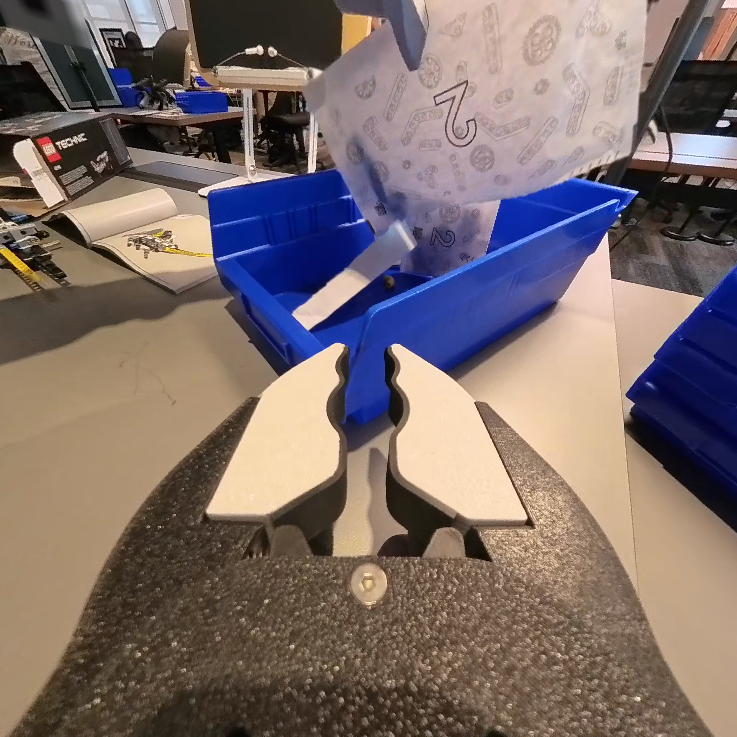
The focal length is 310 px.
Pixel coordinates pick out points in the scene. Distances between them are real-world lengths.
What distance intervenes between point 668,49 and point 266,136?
4.73 m

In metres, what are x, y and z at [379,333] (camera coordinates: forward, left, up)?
(0.145, -0.005, 0.016)

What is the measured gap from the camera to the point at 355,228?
0.34 meters

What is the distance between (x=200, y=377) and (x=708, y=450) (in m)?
0.42

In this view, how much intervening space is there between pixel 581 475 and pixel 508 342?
125 mm

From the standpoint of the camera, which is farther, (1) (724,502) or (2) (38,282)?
(2) (38,282)

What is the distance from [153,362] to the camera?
0.838 feet

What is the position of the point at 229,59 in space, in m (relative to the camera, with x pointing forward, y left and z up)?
(0.507, 0.228, 0.507)

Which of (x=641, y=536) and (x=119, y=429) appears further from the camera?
(x=641, y=536)

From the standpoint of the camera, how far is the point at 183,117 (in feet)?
6.63

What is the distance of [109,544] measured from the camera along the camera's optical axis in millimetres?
160

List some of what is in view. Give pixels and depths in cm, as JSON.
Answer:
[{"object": "open instruction booklet", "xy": [151, 239], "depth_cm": 38.7}, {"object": "black cardboard box", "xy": [68, 155], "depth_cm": 52.7}, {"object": "big flat table", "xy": [119, 399], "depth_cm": 22.8}, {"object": "long blue plastic bin", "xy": [498, 311], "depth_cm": 23.0}]

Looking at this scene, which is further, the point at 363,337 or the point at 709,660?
the point at 709,660

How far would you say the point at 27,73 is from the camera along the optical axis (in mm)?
1583

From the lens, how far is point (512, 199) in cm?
32.9

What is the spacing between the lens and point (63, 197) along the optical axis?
1.685ft

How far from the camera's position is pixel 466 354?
0.25 m

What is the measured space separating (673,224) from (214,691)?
396.1 centimetres
